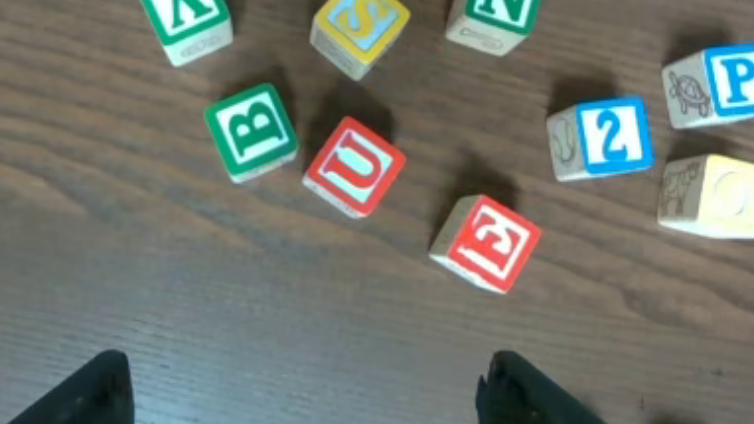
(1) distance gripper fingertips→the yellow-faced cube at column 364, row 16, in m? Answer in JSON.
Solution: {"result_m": 0.194}
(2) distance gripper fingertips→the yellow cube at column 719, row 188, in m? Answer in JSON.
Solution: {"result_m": 0.242}
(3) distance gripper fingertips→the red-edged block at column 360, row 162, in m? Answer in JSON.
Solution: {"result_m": 0.166}
